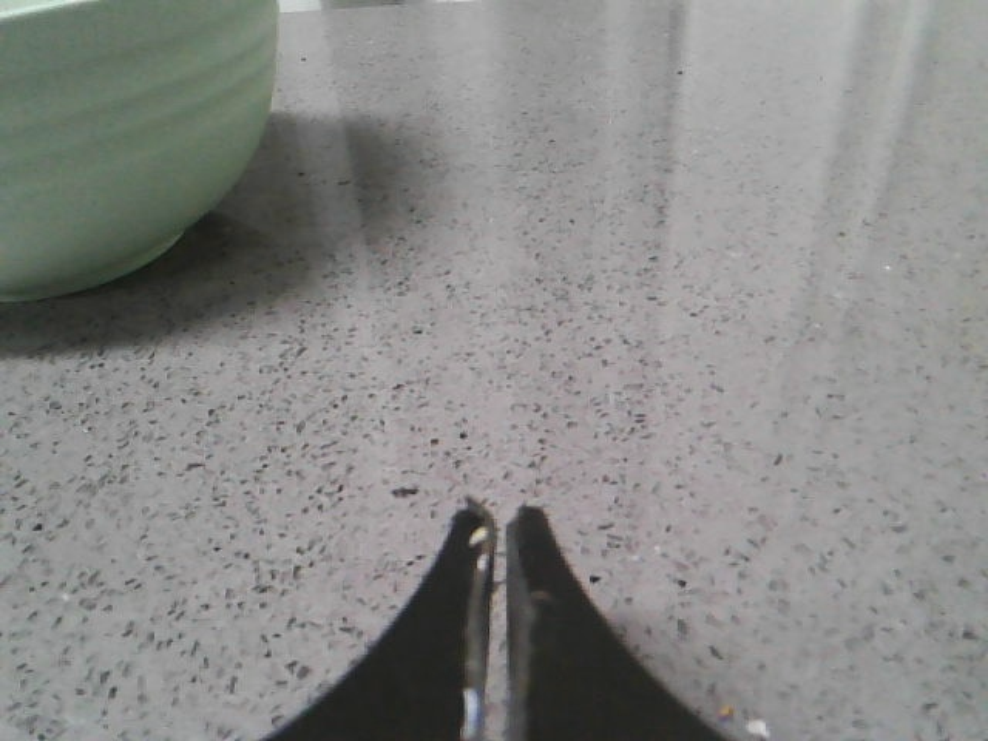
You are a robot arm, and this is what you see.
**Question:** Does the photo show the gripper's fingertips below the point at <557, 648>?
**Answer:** No

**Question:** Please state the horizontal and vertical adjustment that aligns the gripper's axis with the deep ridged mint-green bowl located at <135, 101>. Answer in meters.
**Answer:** Left 0.09 meters; up 0.06 meters

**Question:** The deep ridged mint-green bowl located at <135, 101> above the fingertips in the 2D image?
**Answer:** Yes

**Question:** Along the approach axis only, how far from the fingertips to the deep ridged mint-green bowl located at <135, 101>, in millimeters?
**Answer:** 112 millimeters

